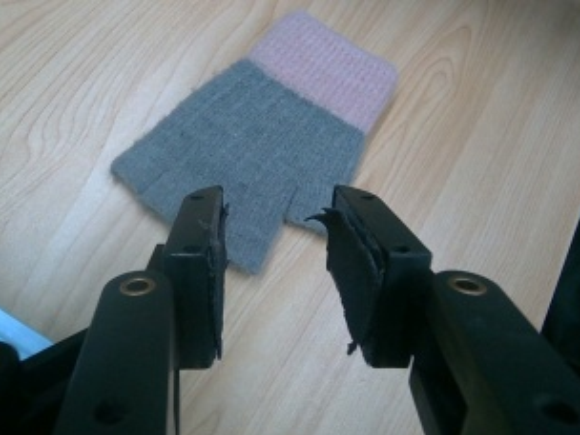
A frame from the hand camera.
How long is the pink cuff at its longest point? Round it.
Around 3 inches long.

